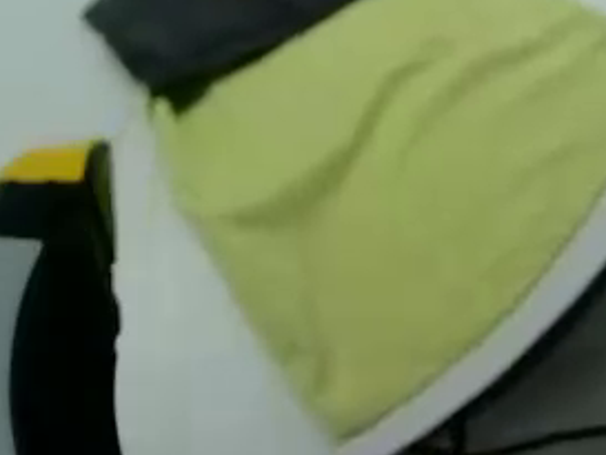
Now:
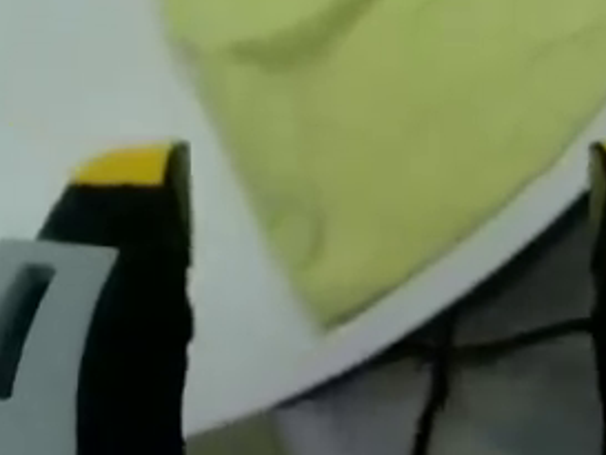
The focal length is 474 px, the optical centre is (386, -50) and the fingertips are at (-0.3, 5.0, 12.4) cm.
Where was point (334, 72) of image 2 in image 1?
[330, 223]
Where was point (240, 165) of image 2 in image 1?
[252, 317]
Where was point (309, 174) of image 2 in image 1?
[315, 317]
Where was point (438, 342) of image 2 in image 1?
[452, 446]
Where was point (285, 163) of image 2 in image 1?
[292, 311]
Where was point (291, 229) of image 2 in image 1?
[302, 365]
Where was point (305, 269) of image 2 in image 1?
[318, 395]
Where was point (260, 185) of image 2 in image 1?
[272, 332]
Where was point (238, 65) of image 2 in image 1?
[242, 231]
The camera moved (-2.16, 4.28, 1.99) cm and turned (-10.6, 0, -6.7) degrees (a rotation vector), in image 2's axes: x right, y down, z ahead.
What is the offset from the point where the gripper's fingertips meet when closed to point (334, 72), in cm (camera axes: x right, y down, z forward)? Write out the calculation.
Same point in image 1: (330, 223)
Lens distortion: too large to triangulate
Estimated depth ≈ 23.8 cm
Right of the camera ≈ -2.7 cm
Down from the camera ≈ 6.3 cm
Offset = (right, down, depth) − fingertips = (-2.7, 6.3, 23.8) − (-0.3, 5.0, 12.4) = (-2.4, 1.3, 11.4) cm
Between the fingers? no
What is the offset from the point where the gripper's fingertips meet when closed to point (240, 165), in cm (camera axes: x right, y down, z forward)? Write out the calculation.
Same point in image 1: (252, 317)
Lens distortion: too large to triangulate
Estimated depth ≈ 19.0 cm
Right of the camera ≈ -6.5 cm
Down from the camera ≈ 9.7 cm
Offset = (right, down, depth) − fingertips = (-6.5, 9.7, 19.0) − (-0.3, 5.0, 12.4) = (-6.2, 4.7, 6.6) cm
Between the fingers? no
